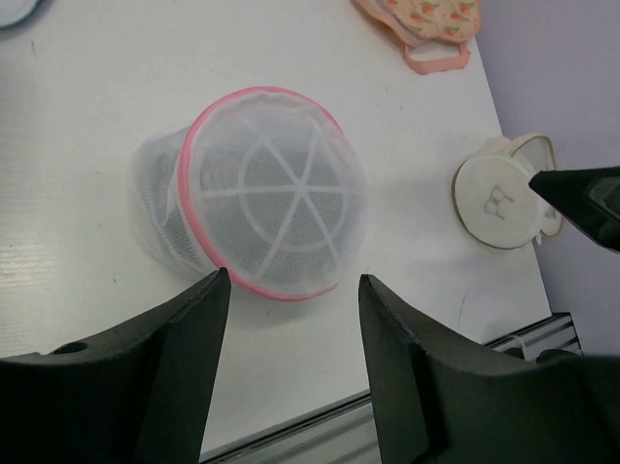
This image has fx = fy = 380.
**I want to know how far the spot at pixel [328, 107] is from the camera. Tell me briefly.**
The spot at pixel [328, 107] is at a depth of 0.508 metres.

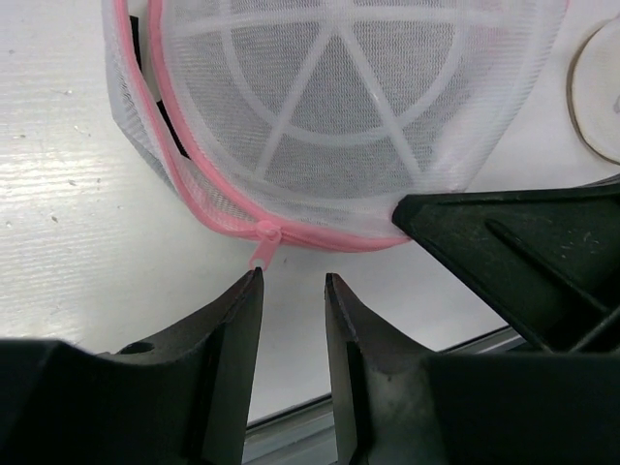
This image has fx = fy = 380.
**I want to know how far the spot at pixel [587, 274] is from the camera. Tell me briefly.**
The spot at pixel [587, 274] is at a depth of 0.135 metres.

